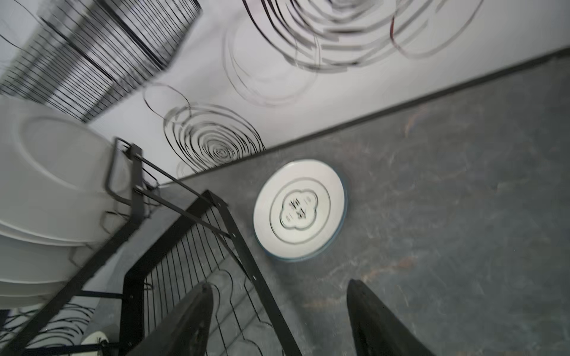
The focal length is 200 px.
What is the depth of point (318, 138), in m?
0.485
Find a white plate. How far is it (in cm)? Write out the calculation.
Location: (299, 210)
Edges: (276, 257), (323, 163)
Apparent size = √((323 - 276)² + (257 - 163)²) = 105 px
Actual size ≈ 19.2 cm
Distance = focal length · actual size / apparent size = 200 · 19.2 / 105 = 36.6 cm
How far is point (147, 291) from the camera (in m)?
0.486
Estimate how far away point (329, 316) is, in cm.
29.0
